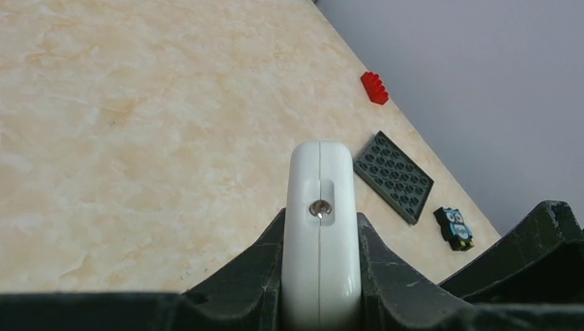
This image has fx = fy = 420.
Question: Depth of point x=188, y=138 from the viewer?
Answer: 47.7 cm

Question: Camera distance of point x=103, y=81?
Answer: 46.1 cm

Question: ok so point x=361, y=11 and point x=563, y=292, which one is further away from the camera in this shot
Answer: Point x=361, y=11

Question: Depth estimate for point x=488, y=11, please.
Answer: 72.9 cm

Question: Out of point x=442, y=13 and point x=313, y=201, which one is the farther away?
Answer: Point x=442, y=13

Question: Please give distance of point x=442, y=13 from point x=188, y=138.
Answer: 57.4 cm

